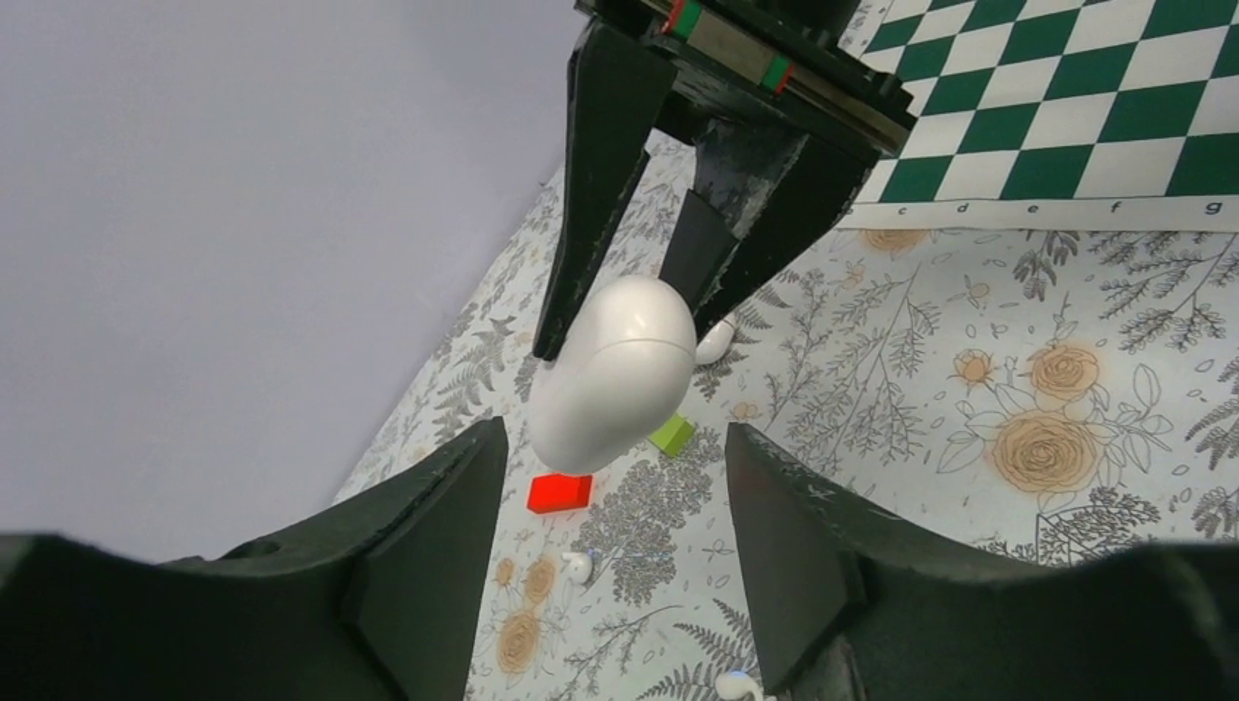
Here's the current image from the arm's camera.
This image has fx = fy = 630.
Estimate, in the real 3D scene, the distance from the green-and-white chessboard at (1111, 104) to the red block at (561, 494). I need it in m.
0.405m
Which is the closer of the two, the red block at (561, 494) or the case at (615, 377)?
the case
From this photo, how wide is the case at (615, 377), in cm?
3.2cm
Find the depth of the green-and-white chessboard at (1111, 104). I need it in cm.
34.2cm
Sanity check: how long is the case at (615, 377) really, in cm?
5.5cm
